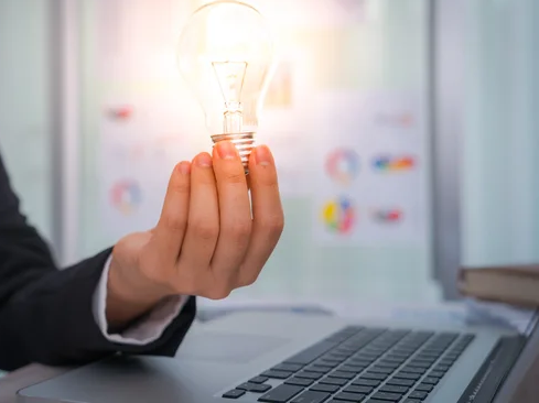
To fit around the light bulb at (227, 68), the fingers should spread 6 centimeters.
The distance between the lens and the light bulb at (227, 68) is 67 centimeters.
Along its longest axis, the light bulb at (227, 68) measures 11 centimeters.
